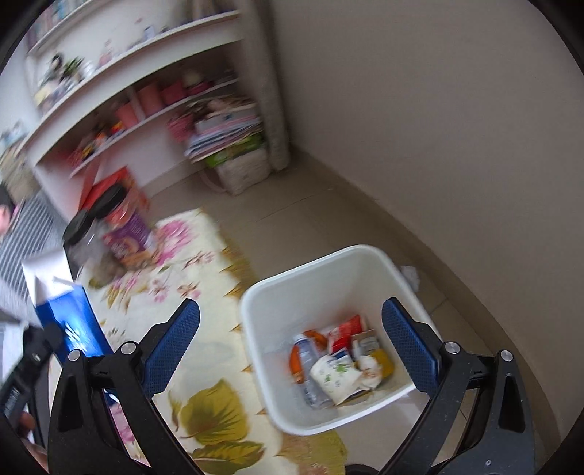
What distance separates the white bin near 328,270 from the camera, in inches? 13.8 in or so.
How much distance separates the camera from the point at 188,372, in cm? Close to 24.8 cm.
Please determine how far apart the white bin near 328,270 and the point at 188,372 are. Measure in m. Straight line: 0.265 m.
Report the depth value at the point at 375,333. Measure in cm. Roughly 41.1 cm.
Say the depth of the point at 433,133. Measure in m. Estimated at 0.349 m.
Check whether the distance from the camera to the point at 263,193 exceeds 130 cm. nope
